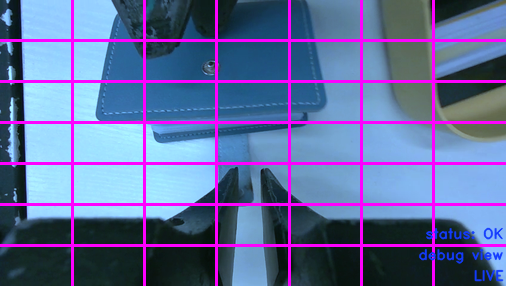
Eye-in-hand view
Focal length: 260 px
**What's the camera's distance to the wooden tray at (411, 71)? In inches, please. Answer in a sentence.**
From the lens, the wooden tray at (411, 71) is about 5.7 inches away.

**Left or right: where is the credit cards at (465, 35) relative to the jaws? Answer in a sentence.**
Aligning the TCP with the credit cards at (465, 35) requires a shift to the right.

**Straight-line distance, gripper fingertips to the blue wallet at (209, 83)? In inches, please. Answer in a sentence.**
The Euclidean distance from the gripper fingertips to the blue wallet at (209, 83) is 2.3 inches.

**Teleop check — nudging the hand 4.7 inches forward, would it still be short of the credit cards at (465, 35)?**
No

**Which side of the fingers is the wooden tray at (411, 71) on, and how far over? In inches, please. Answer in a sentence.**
The lateral offset of the wooden tray at (411, 71) from the gripper fingertips is 3.6 inches right.

